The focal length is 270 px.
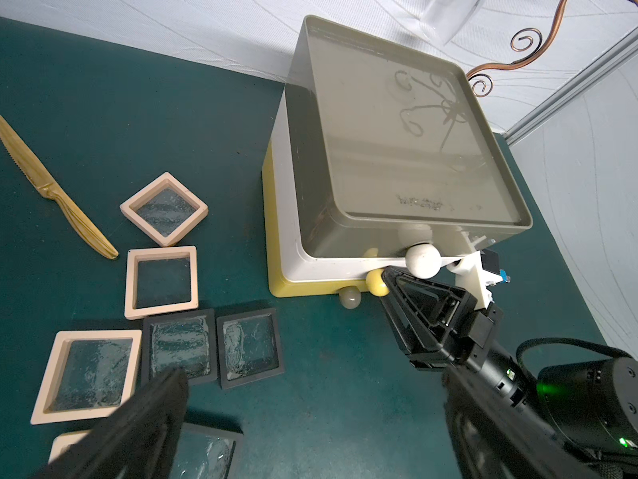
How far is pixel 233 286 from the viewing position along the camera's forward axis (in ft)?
1.093

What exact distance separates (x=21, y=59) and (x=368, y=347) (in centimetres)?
59.2

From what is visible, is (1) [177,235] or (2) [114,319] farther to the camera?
(1) [177,235]

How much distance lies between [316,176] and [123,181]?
279 millimetres

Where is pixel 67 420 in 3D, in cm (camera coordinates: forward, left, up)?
(23.1, 21.8, -14.6)

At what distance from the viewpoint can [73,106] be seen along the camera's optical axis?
0.349 metres

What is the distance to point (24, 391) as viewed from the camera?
0.778ft

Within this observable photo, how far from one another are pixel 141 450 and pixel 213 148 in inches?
15.18

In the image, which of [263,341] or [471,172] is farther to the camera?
[263,341]

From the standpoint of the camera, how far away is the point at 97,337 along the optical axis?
0.262 m

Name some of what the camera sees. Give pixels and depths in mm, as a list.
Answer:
- wooden knife [57, 190]: 300 mm
- yellow ball knob [374, 282]: 273 mm

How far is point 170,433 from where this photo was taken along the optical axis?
0.088m

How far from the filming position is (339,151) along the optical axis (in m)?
0.196

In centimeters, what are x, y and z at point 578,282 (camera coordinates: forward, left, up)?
(63.3, -60.7, -9.3)

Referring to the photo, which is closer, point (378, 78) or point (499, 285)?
point (378, 78)

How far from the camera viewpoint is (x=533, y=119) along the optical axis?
0.711m

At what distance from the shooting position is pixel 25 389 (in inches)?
9.37

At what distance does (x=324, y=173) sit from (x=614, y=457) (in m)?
0.274
